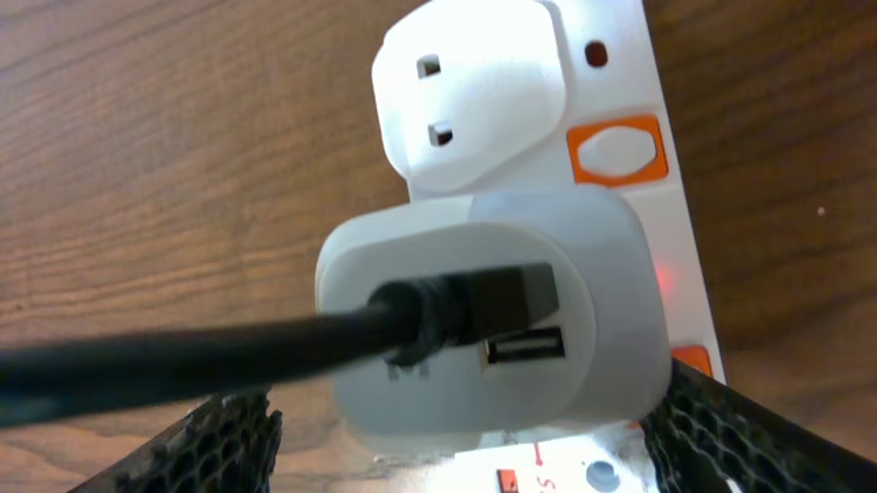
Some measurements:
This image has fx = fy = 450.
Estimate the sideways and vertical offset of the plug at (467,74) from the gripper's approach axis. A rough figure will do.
right by 0.01 meters / up by 0.06 meters
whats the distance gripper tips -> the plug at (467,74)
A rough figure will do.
around 0.08 meters
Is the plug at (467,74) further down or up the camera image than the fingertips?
up
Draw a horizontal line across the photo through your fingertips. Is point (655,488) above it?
no
